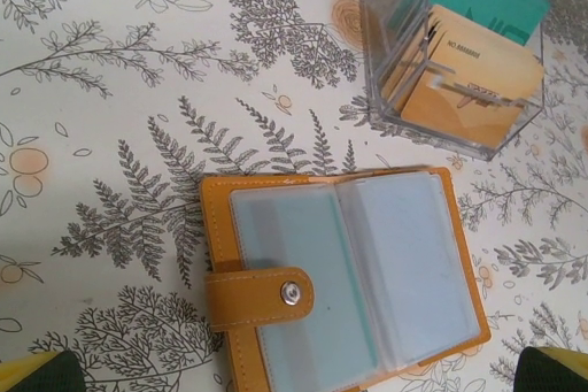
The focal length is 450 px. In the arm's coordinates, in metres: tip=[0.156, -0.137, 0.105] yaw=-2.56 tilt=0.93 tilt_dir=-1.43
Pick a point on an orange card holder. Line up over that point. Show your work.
Orange card holder: pixel (343, 287)
Where the gripper would land: (174, 375)
Error right in the picture ≈ 0.074 m
Error up in the picture ≈ 0.038 m
Picture right, in the arm's axes = (cos(yaw), sin(yaw)) = (cos(-2.56), sin(-2.56)) = (-0.836, -0.549)
Picture up, in the arm's axes = (-sin(yaw), cos(yaw)) = (0.549, -0.836)
Move = error right × picture right + error up × picture up = 0.074 × (-0.836, -0.549) + 0.038 × (0.549, -0.836) = (-0.041, -0.072) m
Goal = tip + move = (0.156, -0.137) + (-0.041, -0.072) = (0.115, -0.209) m
Distance to move = √((-0.041)² + (-0.072)²) = 0.083 m
Lined up already (within 0.02 m)? 0.083 ≥ 0.02, so no
